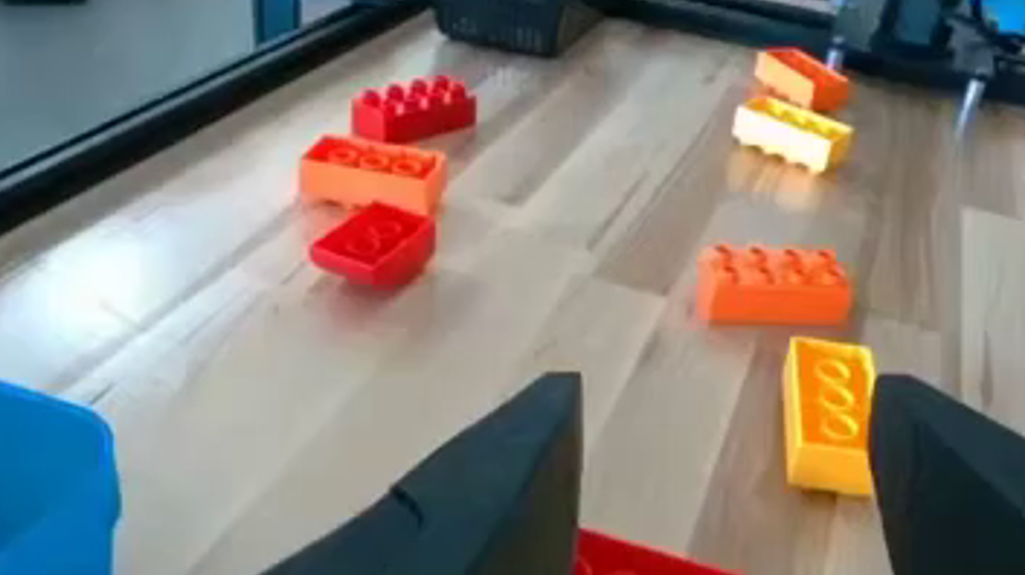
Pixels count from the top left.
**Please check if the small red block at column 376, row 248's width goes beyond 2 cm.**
Yes

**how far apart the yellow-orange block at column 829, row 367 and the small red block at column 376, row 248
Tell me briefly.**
19.1 cm

